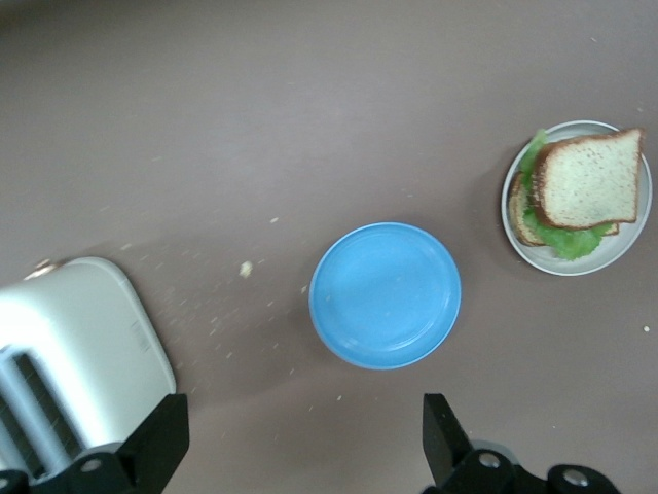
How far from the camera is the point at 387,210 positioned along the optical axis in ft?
1.715

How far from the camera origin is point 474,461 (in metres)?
0.103

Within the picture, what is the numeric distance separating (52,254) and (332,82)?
42.0cm

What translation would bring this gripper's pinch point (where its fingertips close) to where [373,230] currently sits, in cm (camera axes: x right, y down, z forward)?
(6.4, -9.0, 35.0)

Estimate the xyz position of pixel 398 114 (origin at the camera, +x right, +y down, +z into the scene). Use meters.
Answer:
(0.083, -0.172, 0.502)

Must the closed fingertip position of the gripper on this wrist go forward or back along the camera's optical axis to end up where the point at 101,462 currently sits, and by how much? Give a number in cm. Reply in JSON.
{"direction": "back", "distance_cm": 6.1}

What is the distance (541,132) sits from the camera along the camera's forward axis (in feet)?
1.616

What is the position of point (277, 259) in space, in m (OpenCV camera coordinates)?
(-0.073, 0.011, 0.527)

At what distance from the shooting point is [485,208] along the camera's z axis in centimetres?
53.0

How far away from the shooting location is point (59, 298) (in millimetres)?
393

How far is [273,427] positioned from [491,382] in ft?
1.052

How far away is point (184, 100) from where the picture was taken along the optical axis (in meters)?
0.485

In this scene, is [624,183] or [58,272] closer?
[58,272]

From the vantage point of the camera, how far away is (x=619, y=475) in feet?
2.000

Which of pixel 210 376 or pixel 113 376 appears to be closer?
pixel 113 376

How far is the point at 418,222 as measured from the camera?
52.8 cm

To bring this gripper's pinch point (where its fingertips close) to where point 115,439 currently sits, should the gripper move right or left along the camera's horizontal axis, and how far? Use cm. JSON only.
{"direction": "left", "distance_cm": 20.8}

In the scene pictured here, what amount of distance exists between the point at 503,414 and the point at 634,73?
1.617 feet

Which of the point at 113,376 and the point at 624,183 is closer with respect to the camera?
the point at 113,376

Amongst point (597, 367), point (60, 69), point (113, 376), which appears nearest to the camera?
point (113, 376)

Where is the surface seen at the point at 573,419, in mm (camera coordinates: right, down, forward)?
(360, 251, 589)

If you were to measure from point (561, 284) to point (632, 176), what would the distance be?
0.162 m

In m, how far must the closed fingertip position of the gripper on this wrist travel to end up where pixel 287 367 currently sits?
0.406

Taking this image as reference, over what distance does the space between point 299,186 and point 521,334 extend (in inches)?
14.72

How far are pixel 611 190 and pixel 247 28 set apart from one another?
0.484 meters

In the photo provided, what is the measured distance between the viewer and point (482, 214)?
20.91 inches

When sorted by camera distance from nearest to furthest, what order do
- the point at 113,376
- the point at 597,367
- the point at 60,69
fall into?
the point at 113,376
the point at 60,69
the point at 597,367
